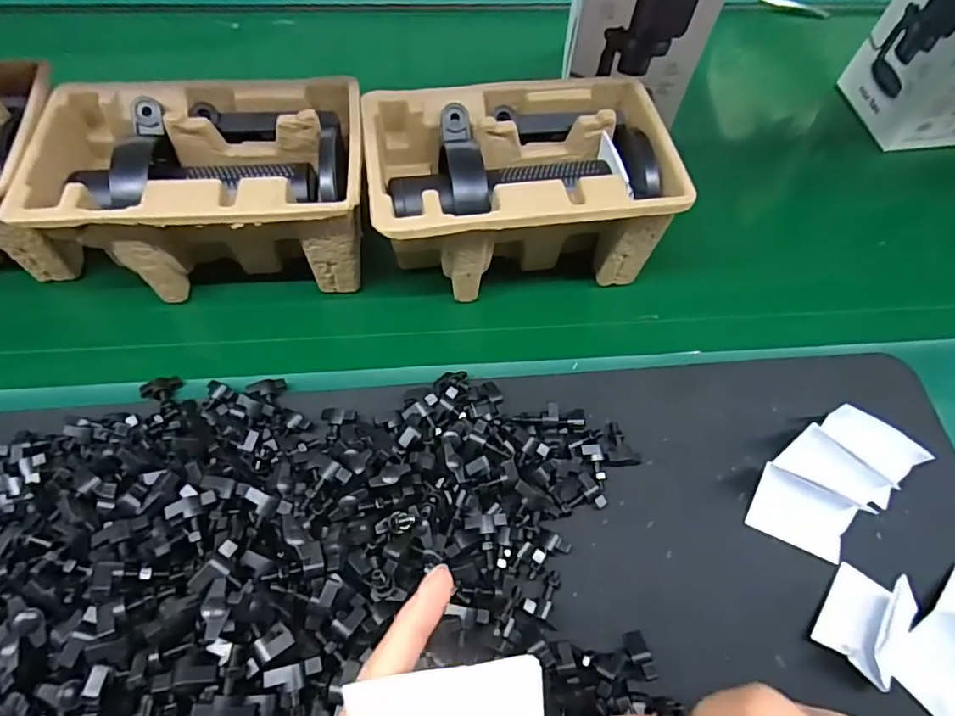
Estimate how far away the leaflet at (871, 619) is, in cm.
33.7
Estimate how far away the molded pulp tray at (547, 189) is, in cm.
44.8
